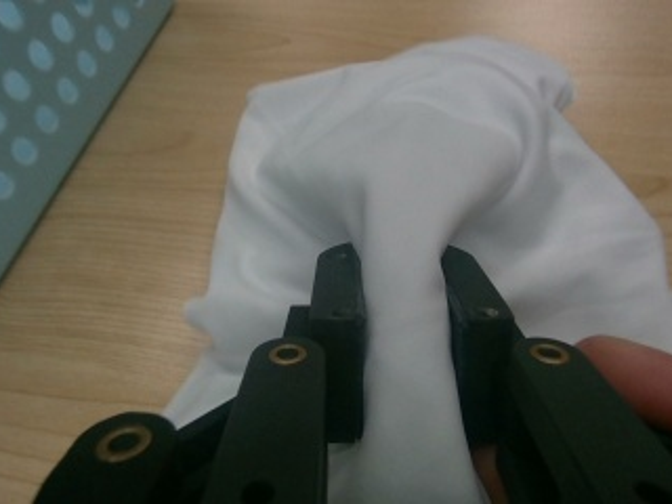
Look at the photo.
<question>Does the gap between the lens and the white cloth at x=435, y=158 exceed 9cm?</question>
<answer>yes</answer>
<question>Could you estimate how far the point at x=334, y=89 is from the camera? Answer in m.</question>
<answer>0.177m</answer>
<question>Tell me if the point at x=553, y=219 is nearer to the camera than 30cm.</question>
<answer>yes</answer>
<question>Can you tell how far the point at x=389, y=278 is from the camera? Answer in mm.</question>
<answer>91mm</answer>
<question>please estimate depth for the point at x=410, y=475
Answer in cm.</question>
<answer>7.6cm</answer>
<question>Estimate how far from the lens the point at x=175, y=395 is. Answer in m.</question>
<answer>0.127m</answer>
